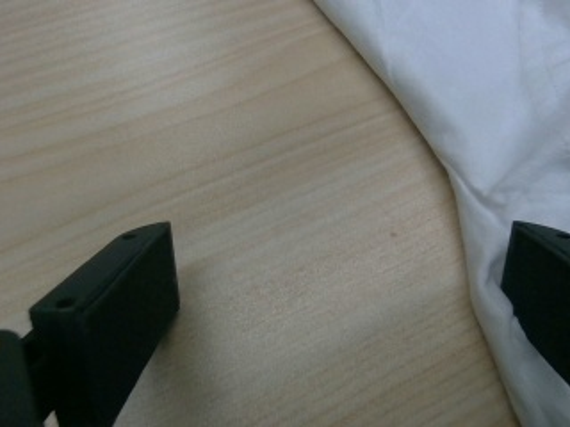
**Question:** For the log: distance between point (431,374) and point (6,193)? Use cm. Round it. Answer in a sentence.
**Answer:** I get 13 cm.

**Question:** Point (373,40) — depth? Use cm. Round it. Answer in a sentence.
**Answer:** I'd estimate 14 cm.

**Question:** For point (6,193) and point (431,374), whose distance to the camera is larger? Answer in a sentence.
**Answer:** Point (6,193) is more distant.

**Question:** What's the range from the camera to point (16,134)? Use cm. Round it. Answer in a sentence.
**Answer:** I'd estimate 13 cm.

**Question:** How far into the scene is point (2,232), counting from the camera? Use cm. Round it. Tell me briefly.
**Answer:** 11 cm from the camera.

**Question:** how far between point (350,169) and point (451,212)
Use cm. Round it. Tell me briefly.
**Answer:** Around 3 cm, point to point.

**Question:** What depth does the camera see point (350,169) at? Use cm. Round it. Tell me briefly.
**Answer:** Close to 12 cm.

